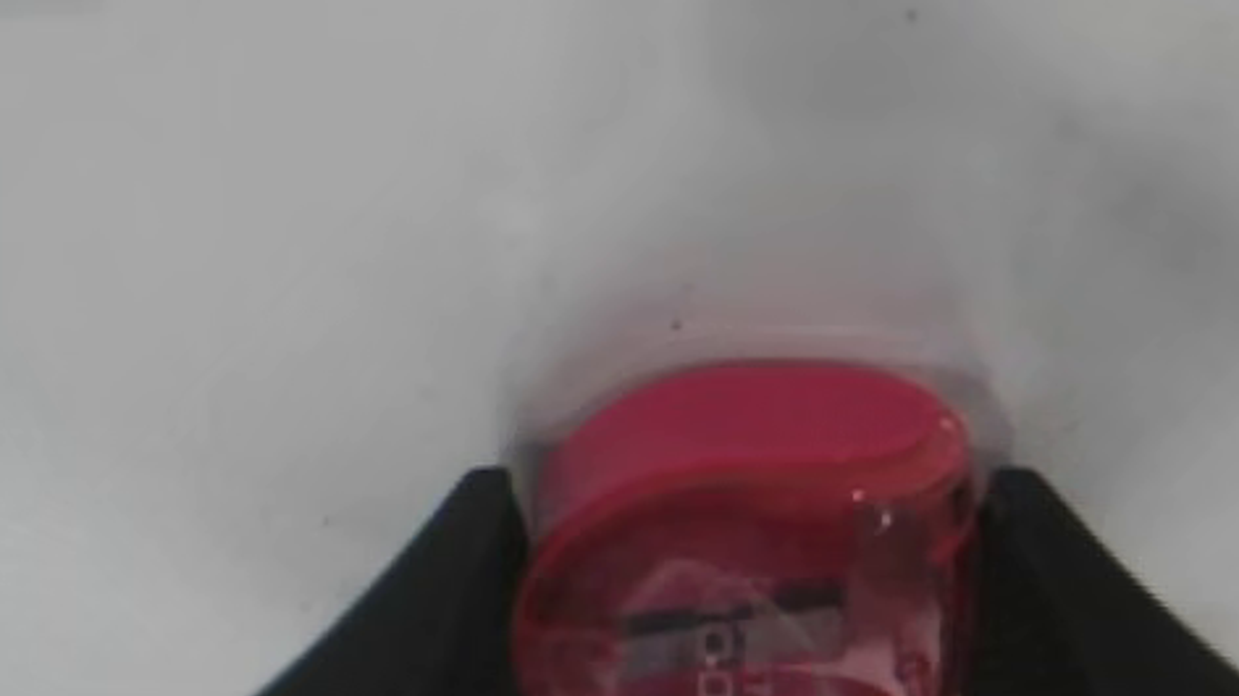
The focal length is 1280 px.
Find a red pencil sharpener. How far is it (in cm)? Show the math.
Location: (744, 605)
Edges: (528, 571), (969, 593)
Apparent span = sqrt((969 - 528)^2 + (593 - 571)^2) = 442 px
Real span: about 3.7 cm
Depth = focal length * real span / apparent span = 1280 * 3.7 / 442 = 10.7 cm
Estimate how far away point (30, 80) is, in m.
0.11
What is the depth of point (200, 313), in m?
0.12
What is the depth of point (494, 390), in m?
0.12
